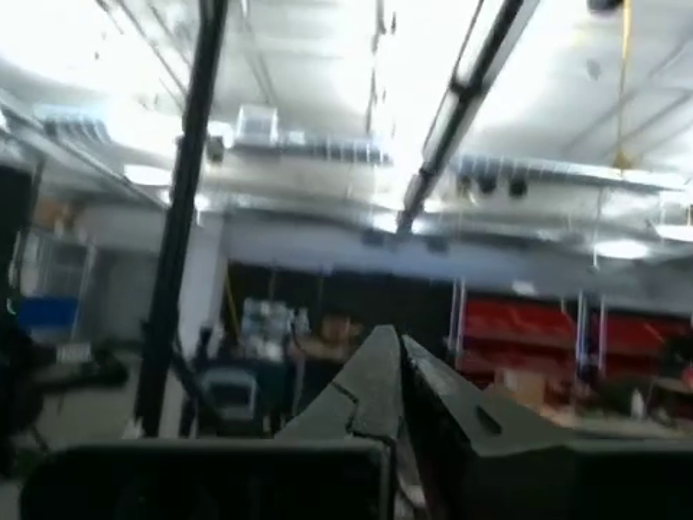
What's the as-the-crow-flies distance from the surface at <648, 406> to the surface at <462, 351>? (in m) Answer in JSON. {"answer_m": 1.382}
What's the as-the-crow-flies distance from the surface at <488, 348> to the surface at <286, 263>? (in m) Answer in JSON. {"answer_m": 2.021}
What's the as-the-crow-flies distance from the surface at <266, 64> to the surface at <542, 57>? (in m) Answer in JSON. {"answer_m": 1.680}
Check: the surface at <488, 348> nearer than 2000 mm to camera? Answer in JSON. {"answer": false}
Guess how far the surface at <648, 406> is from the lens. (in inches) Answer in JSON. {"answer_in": 124.2}
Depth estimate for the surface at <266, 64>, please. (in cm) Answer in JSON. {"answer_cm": 300.8}
